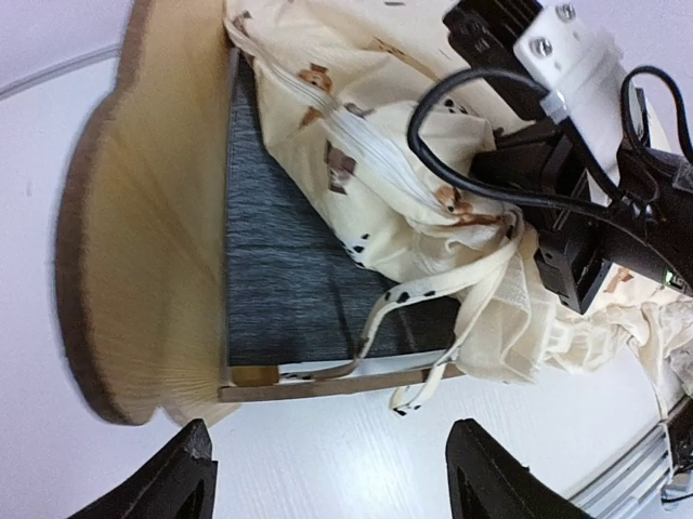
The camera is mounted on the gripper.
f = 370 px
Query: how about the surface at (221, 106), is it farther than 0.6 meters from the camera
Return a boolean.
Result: False
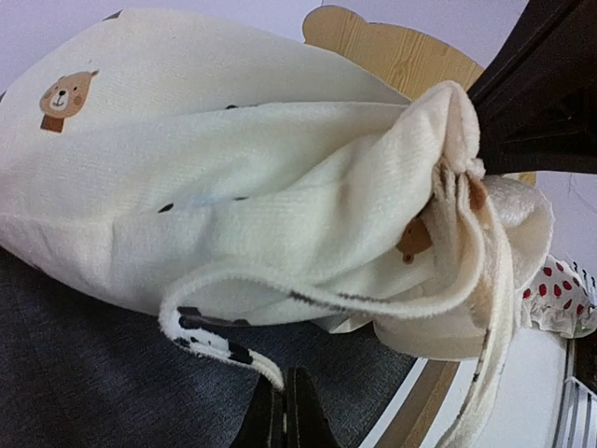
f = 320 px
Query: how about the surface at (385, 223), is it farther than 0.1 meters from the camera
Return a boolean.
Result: False
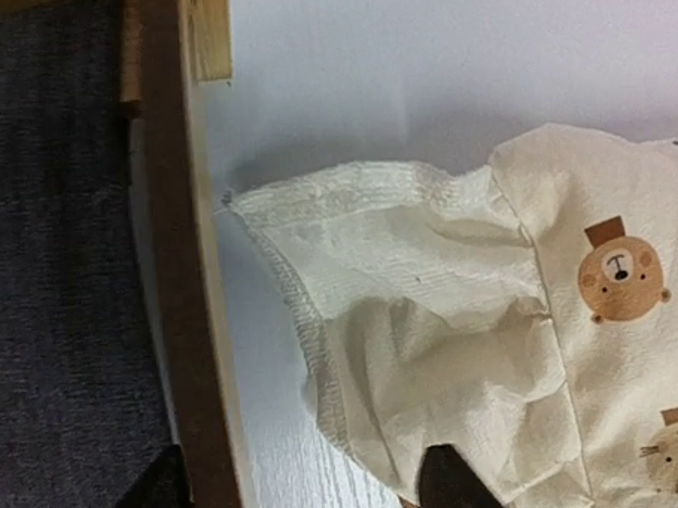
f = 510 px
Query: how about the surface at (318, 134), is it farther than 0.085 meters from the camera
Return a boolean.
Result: True
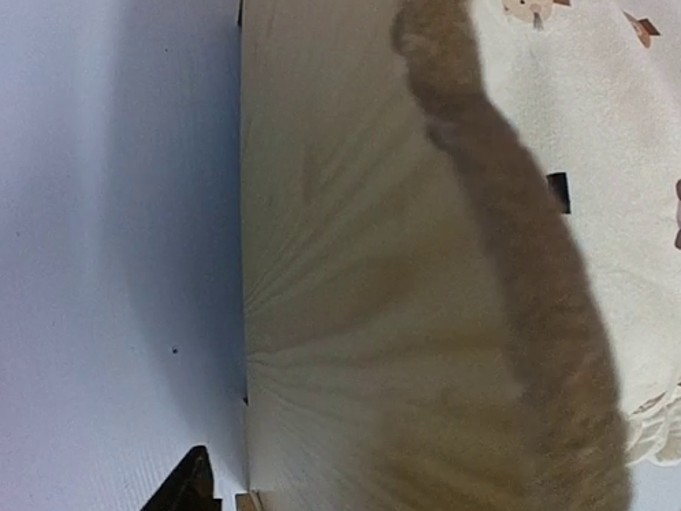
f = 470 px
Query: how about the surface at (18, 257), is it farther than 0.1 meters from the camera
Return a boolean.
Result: True
